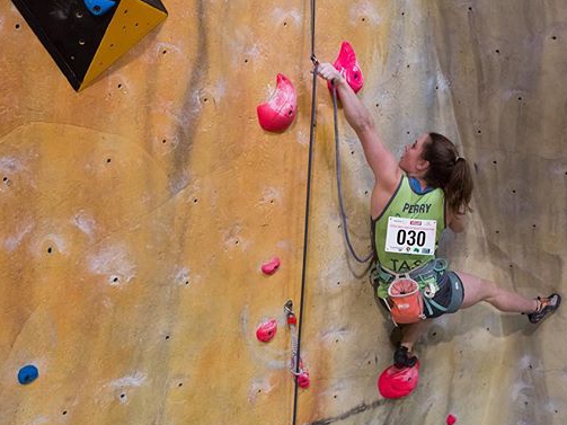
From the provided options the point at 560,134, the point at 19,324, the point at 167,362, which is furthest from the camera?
the point at 560,134

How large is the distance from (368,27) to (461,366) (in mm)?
1426

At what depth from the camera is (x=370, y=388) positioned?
235 cm

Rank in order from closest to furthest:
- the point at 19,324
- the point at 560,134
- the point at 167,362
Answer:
the point at 19,324 → the point at 167,362 → the point at 560,134

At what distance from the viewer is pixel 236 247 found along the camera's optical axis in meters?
1.87

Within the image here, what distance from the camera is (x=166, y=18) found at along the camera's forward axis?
1605mm

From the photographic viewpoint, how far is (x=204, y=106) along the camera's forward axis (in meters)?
1.72

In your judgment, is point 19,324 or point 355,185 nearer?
point 19,324

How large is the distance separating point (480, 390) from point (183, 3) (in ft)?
6.50

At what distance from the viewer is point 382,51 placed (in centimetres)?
209

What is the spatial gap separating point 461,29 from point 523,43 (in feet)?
0.72

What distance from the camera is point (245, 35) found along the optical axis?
176 cm

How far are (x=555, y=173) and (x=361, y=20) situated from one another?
0.94 meters

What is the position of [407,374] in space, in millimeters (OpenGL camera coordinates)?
(471, -617, -2351)

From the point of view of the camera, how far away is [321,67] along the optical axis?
6.05 feet

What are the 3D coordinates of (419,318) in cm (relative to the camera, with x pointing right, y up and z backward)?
(47, -36, -213)

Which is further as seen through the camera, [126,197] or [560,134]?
[560,134]

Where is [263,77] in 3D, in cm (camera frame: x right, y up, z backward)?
(-6, 39, -181)

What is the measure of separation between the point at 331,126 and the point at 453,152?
15.5 inches

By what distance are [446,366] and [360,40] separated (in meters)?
1.36

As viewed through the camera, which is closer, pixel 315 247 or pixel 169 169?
pixel 169 169

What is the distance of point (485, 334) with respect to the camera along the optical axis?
2.56m

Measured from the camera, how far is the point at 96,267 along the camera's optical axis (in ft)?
5.35
